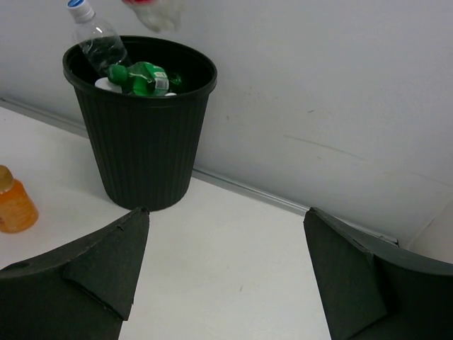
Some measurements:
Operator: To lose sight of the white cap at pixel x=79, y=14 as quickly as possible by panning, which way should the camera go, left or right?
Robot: right
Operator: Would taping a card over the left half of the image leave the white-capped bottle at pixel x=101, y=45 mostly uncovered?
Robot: no
